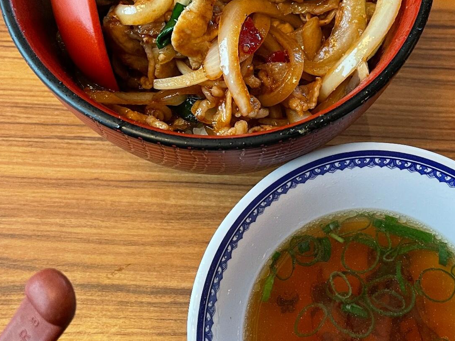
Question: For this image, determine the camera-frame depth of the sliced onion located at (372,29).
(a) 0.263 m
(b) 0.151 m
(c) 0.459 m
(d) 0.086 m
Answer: (a) 0.263 m

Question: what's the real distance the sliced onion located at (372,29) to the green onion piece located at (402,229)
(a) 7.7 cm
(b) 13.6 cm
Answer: (a) 7.7 cm

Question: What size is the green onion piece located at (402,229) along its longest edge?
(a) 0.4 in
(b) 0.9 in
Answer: (b) 0.9 in

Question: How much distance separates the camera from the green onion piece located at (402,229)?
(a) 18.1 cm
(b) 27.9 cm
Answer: (b) 27.9 cm

